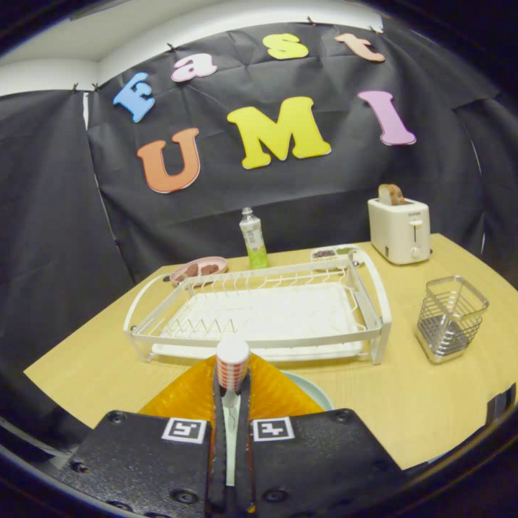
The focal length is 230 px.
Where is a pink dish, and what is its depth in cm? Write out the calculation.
Location: (201, 264)
Edges: (170, 275), (226, 261)
Apparent span = √((226 - 170)² + (275 - 261)²) = 58 px
Physical span ≈ 21.1 cm
Depth = focal length × physical span / apparent span = 230 × 21.1 / 58 = 83.7 cm
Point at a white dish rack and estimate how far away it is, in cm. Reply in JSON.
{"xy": [262, 314], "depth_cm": 46.1}
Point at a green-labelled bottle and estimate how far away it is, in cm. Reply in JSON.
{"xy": [253, 239], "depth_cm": 67.6}
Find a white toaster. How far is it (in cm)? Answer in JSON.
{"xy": [399, 228], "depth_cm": 47.3}
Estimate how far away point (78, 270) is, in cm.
91.1
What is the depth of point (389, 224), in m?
0.496
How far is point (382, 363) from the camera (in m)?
0.242
